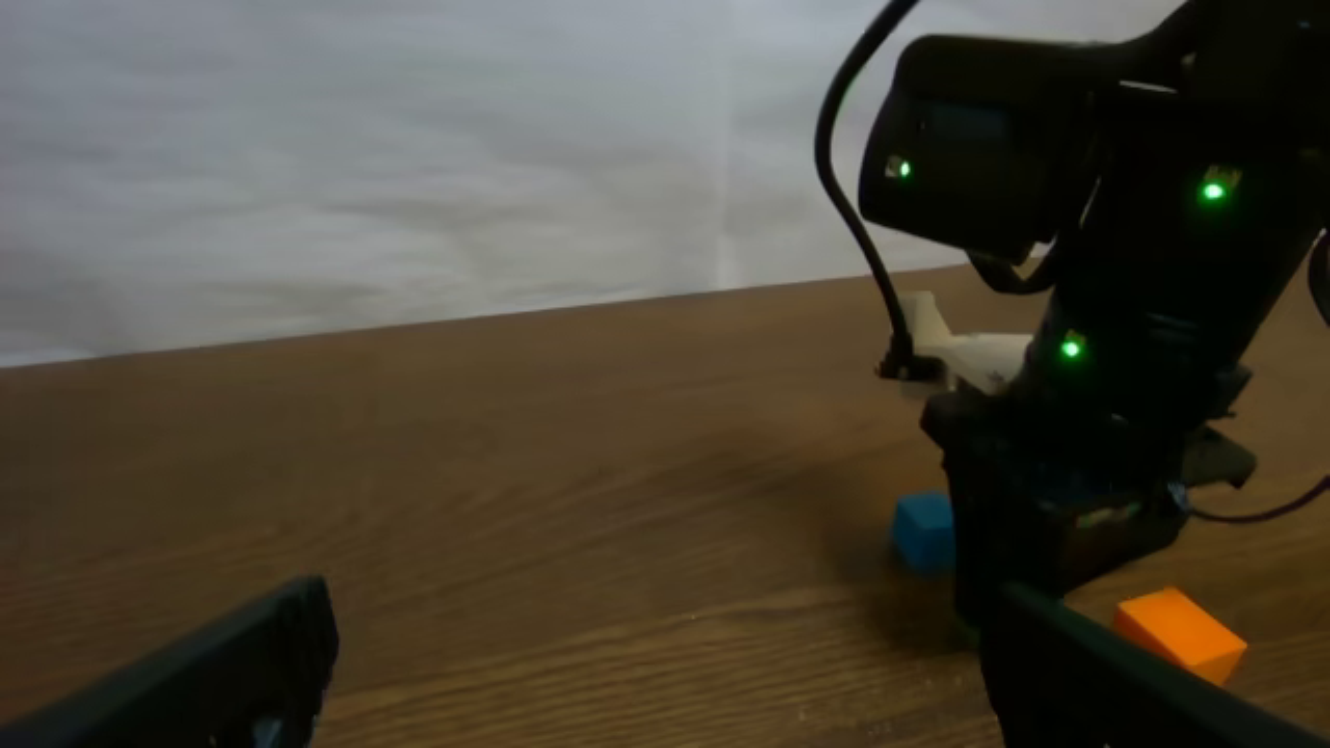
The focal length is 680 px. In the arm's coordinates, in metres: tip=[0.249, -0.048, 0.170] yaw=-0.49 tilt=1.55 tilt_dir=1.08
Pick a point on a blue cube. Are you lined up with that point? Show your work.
Blue cube: pixel (921, 528)
Spot straight below the gripper: below the image
Offset right in the image ≈ 0.125 m
Offset up in the image ≈ 0.205 m
Image right, in the arm's axes = (cos(yaw), sin(yaw)) = (cos(-0.49), sin(-0.49)) = (0.882, -0.471)
Image up, in the arm's axes = (-sin(yaw), cos(yaw)) = (0.471, 0.882)
Move = offset right * image right + offset up * image up = 0.125 * (0.882, -0.471) + 0.205 * (0.471, 0.882) = (0.207, 0.122) m
New position = tip + move = (0.249, -0.048) + (0.207, 0.122) = (0.456, 0.074) m
Distance to move = sqrt(0.207^2 + 0.122^2) = 0.240 m
Lined up (within 0.02 m)? 0.240 >= 0.02, so no
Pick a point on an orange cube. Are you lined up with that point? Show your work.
Orange cube: pixel (1160, 622)
Spot straight below the gripper: below the image
Offset right in the image ≈ 0.138 m
Offset up in the image ≈ 0.073 m
Image right, in the arm's axes = (cos(yaw), sin(yaw)) = (cos(-0.49), sin(-0.49)) = (0.882, -0.471)
Image up, in the arm's axes = (-sin(yaw), cos(yaw)) = (0.471, 0.882)
Move = offset right * image right + offset up * image up = 0.138 * (0.882, -0.471) + 0.073 * (0.471, 0.882) = (0.156, -0.001) m
New position = tip + move = (0.249, -0.048) + (0.156, -0.001) = (0.405, -0.049) m
Distance to move = sqrt(0.156^2 + (-0.001)^2) = 0.156 m
Lined up (within 0.02 m)? 0.156 >= 0.02, so no
